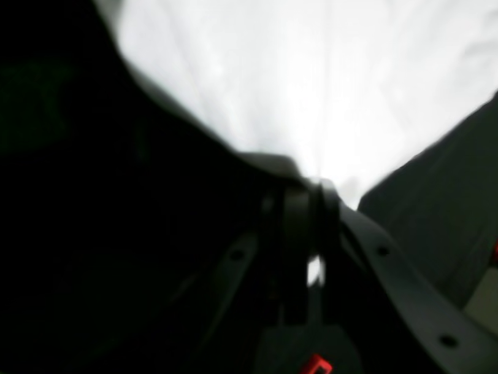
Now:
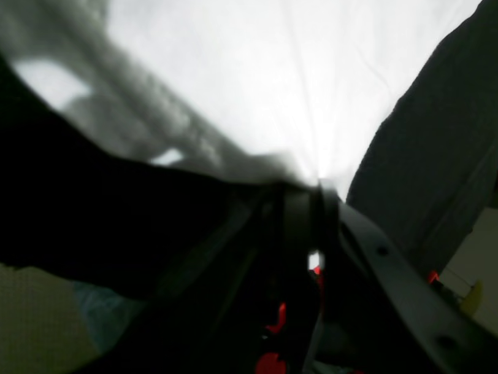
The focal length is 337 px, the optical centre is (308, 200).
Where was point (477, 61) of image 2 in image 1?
[472, 168]
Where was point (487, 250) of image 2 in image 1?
[482, 310]
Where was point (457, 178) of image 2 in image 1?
[454, 262]
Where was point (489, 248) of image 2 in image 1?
[484, 308]
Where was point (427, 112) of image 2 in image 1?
[428, 215]
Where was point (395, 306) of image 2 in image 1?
on the gripper
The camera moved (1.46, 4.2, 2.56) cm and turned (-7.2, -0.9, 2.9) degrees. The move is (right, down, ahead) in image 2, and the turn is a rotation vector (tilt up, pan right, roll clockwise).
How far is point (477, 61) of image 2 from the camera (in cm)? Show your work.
Same point in image 1: (472, 168)
Lens distortion: small
With the camera's turn undone = (472, 168) rotated by (7.2, 0.9, -2.9) degrees = (479, 115)
Disparity in y = 115 - 61 = 54 px
Pixels from centre = 115 - 200 = -85 px
Depth = (focal length × move down - pixels from centre × move ahead) / disparity = (337 × 4.2 - (-85) × 2.56) / 54 = (1415.4 - (-217.6)) / 54 = 1633 / 54 = 30.2 cm
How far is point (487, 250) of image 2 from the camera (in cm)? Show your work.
Same point in image 1: (482, 310)
Lens distortion: small
With the camera's turn undone = (482, 310) rotated by (7.2, 0.9, -2.9) degrees = (487, 257)
Disparity in y = 257 - 250 = 7 px, too small to triangulate
Depth ≈ 177.6 cm
